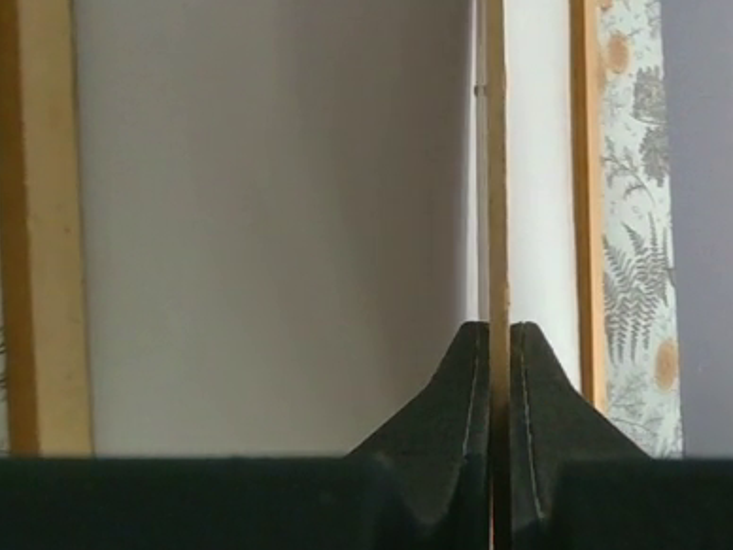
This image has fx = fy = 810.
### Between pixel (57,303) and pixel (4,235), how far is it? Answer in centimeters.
Best guess: 2.6 cm.

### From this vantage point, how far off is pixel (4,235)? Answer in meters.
It's about 0.264 m away.

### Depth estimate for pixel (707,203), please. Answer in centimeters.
The camera is 64.6 cm from pixel (707,203).

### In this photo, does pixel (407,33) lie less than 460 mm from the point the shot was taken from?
Yes

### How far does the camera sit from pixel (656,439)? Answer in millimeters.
591 mm from the camera.

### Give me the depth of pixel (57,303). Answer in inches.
Around 10.3 in.

